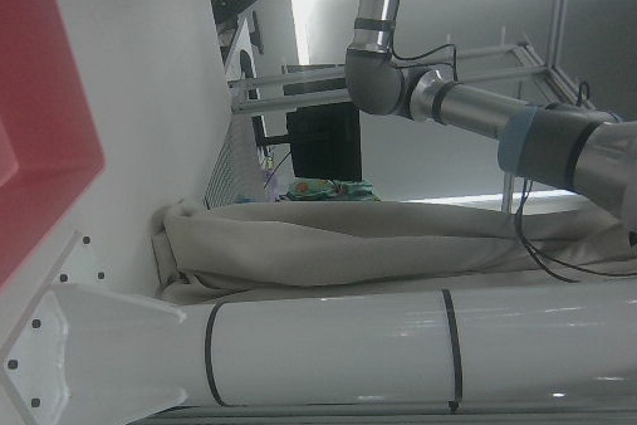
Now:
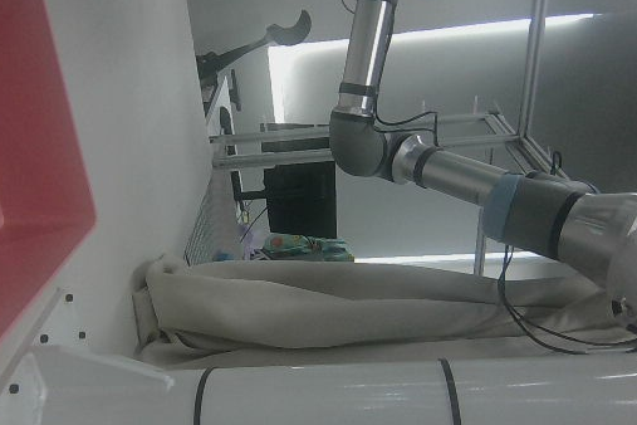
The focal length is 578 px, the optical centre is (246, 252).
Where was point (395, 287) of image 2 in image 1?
[409, 224]
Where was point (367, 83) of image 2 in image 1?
[383, 18]
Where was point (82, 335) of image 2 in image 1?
[101, 275]
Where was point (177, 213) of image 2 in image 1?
[195, 158]
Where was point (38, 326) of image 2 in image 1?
[57, 266]
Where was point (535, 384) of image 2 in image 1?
[534, 310]
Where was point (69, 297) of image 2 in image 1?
[87, 239]
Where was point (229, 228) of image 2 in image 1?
[252, 174]
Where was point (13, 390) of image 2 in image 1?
[35, 325]
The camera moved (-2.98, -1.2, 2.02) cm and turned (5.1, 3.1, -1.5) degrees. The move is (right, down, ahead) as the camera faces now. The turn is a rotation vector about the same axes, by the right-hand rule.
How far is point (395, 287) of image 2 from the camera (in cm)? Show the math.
Same point in image 1: (409, 224)
Lens distortion: small
Corrected for the turn = (409, 224) rotated by (-5.1, -3.1, 1.5) degrees = (376, 279)
Shift in x = 376 − 395 = -19 px
Pixels from centre = 376 − 246 = 130 px
Depth = (focal length × move right − pixels from centre × move ahead) ÷ shift = (578 × (-2.98) − 130 × 2.02) ÷ (-19) = (-1722.44 − 262.6) ÷ (-19) = -1985.04 ÷ (-19) = 104.5 cm
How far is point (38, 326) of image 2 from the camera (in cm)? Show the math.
Same point in image 1: (57, 266)
Lens distortion: small
Corrected for the turn = (57, 266) rotated by (-5.1, -3.1, 1.5) degrees = (19, 313)
Shift in x = 19 − 38 = -19 px
Pixels from centre = 19 − 246 = -227 px
Depth = (focal length × move right − pixels from centre × move ahead) ÷ shift = (578 × (-2.98) − (-227) × 2.02) ÷ (-19) = (-1722.44 − (-458.54)) ÷ (-19) = -1263.9 ÷ (-19) = 66.5 cm
